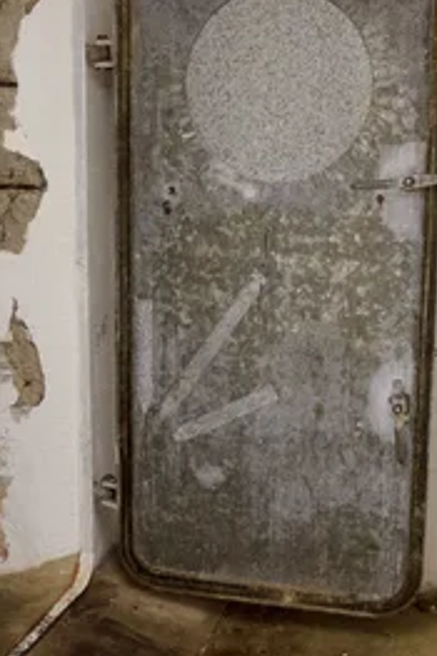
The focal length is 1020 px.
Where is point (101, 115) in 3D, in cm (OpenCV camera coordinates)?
(-39, -72, 351)

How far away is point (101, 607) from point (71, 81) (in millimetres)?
1739

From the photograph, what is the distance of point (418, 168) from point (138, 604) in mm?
1756

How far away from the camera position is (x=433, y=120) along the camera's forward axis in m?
3.15

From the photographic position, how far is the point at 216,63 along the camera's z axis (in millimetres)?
3272

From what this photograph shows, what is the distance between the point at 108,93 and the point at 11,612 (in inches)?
70.2

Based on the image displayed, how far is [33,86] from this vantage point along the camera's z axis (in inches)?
130

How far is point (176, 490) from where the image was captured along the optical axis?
357 cm

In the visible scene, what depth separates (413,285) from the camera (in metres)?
3.25

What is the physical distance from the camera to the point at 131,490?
3.62 m

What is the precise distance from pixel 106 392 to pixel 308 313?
847 millimetres

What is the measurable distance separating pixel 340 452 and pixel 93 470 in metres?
0.88

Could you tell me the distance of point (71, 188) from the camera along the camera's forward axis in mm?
3338

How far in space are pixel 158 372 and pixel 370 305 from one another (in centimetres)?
77

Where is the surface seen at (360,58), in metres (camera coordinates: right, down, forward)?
(0.44, -0.84, 3.16)

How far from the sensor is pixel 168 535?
11.8ft

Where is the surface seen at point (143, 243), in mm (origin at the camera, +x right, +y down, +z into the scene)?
(-248, -284, 3465)

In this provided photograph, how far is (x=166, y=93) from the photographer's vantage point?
10.9 ft
